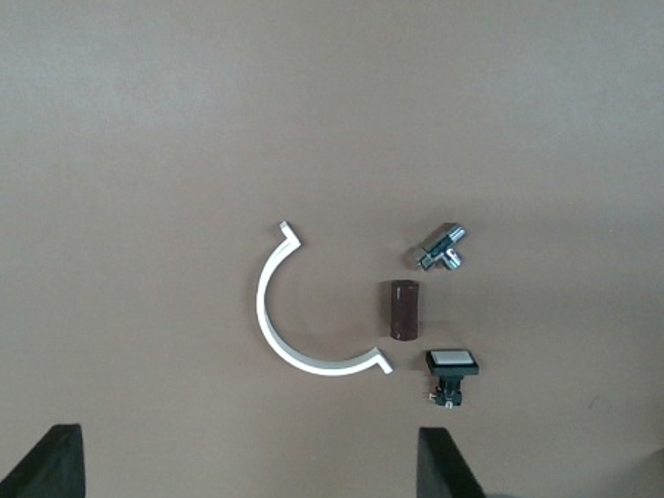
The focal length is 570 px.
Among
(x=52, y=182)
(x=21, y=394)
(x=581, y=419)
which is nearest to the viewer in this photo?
(x=52, y=182)

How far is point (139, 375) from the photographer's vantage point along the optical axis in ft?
2.054

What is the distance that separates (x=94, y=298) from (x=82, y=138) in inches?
6.81

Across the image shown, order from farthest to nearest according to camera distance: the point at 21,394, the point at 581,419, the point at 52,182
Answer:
the point at 581,419 → the point at 21,394 → the point at 52,182

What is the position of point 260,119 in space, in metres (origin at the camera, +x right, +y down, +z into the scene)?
(-0.075, -0.135, 0.584)

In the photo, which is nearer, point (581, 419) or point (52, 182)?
point (52, 182)

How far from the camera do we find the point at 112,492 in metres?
0.651

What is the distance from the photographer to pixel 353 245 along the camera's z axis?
618mm

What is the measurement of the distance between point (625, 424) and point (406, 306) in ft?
1.000

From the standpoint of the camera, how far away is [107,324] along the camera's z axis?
61.2 centimetres

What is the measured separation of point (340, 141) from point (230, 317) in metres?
0.225

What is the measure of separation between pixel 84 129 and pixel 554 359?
0.574 m

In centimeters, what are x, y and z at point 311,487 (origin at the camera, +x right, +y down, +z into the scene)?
(-2.5, 28.1, 66.9)

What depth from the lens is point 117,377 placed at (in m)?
0.624

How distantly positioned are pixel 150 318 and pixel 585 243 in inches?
19.04

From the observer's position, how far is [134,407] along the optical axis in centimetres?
63.3

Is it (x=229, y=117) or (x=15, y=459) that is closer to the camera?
(x=229, y=117)

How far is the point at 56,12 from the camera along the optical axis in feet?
1.792

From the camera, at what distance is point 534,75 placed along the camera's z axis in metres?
0.600

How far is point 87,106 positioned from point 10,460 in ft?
1.376

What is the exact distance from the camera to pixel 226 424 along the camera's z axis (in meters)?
0.646

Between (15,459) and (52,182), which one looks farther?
(15,459)

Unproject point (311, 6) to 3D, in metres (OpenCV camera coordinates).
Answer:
(-0.021, -0.244, 0.567)
